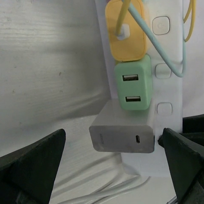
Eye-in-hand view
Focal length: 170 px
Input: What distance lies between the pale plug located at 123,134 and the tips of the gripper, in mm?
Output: 16mm
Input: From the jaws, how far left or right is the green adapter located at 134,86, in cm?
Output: 1.7cm to the right
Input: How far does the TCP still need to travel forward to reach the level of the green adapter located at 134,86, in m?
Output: 0.015m
